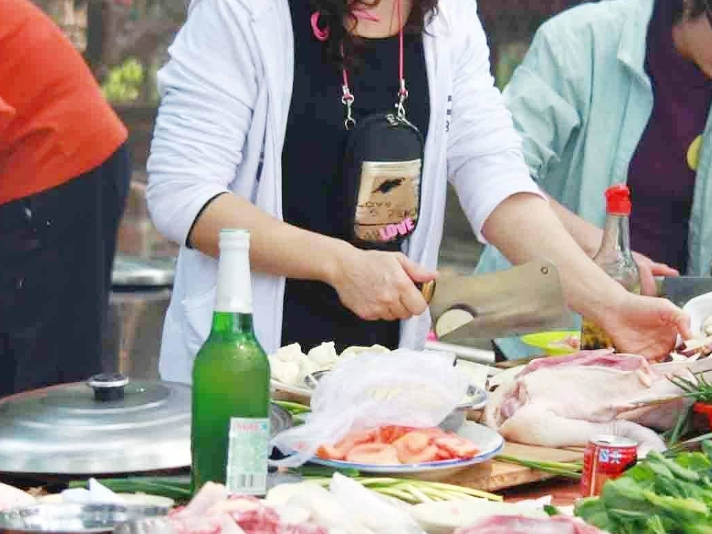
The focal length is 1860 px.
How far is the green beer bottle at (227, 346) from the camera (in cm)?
244.9
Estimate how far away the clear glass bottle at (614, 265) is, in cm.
376.2
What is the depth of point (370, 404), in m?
2.848
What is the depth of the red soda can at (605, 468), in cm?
262.9
